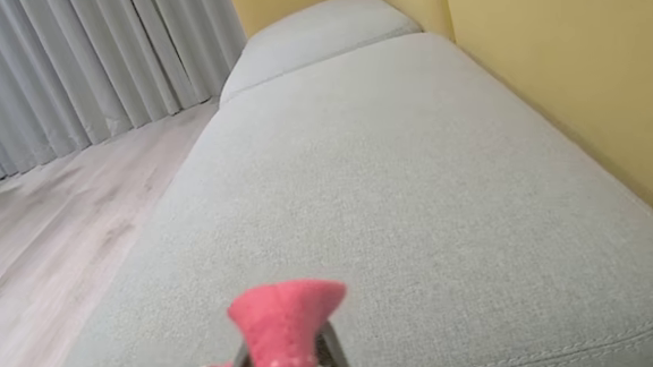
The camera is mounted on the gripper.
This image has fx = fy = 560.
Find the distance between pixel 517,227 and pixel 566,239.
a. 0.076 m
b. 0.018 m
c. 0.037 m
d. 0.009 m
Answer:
c. 0.037 m
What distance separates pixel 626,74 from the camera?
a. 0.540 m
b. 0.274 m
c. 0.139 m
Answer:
a. 0.540 m
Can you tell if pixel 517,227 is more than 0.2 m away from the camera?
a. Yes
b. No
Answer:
a. Yes
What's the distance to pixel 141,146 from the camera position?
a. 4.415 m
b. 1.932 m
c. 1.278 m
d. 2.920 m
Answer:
d. 2.920 m
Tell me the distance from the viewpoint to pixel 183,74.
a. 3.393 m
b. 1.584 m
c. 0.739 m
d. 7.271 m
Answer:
a. 3.393 m
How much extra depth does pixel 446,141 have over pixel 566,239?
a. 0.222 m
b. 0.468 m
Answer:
a. 0.222 m
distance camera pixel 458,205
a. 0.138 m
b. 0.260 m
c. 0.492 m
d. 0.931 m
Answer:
c. 0.492 m
